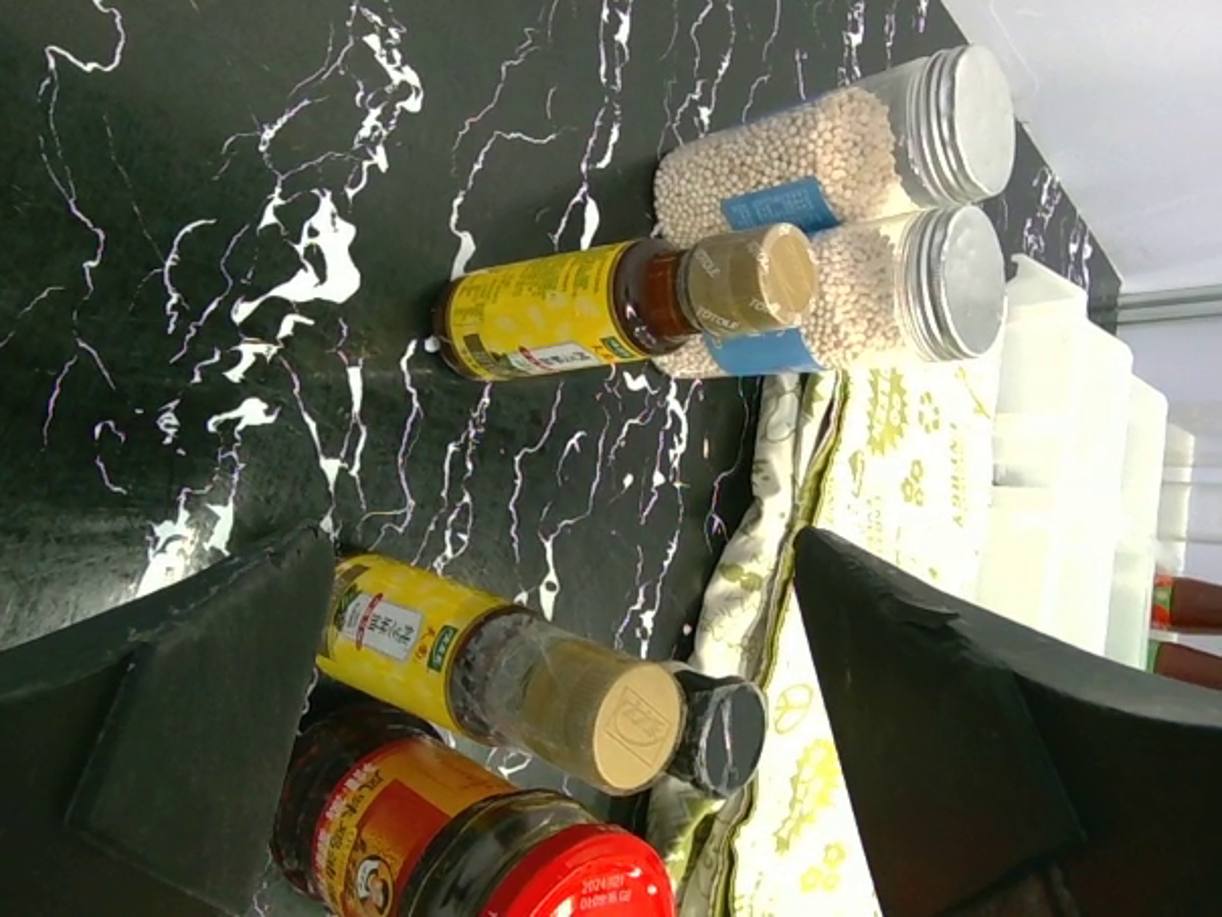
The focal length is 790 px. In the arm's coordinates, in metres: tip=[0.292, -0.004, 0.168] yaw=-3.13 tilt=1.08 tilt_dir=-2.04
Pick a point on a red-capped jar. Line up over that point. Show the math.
Red-capped jar: at (393, 826)
Going straight down, the gripper lands at: (267, 503)
Gap right in the image ≈ 0.010 m
Gap up in the image ≈ -0.086 m
Image right, in the arm's axes = (cos(yaw), sin(yaw)) = (cos(-3.13), sin(-3.13)) = (-1.000, -0.012)
Image up, in the arm's axes = (-sin(yaw), cos(yaw)) = (0.012, -1.000)
Move = gap right · image right + gap up · image up = 0.010 · (-1.000, -0.012) + (-0.086) · (0.012, -1.000) = (-0.011, 0.086) m
Goal = tip + move = (0.292, -0.004) + (-0.011, 0.086) = (0.281, 0.082) m
Length of the move = √((-0.011)² + 0.086²) = 0.087 m
Lined up to begin with (within 0.02 m)? 0.087 ≥ 0.02, so no
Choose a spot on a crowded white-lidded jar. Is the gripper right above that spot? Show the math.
Crowded white-lidded jar: at (919, 136)
Going straight down, the gripper lands at: (267, 503)
Gap right in the image ≈ 0.188 m
Gap up in the image ≈ 0.138 m
Image right, in the arm's axes = (cos(yaw), sin(yaw)) = (cos(-3.13), sin(-3.13)) = (-1.000, -0.012)
Image up, in the arm's axes = (-sin(yaw), cos(yaw)) = (0.012, -1.000)
Move = gap right · image right + gap up · image up = 0.188 · (-1.000, -0.012) + 0.138 · (0.012, -1.000) = (-0.186, -0.140) m
Goal = tip + move = (0.292, -0.004) + (-0.186, -0.140) = (0.106, -0.144) m
Length of the move = √((-0.186)² + (-0.140)²) = 0.233 m
Lined up (within 0.02 m)? 0.233 ≥ 0.02, so no
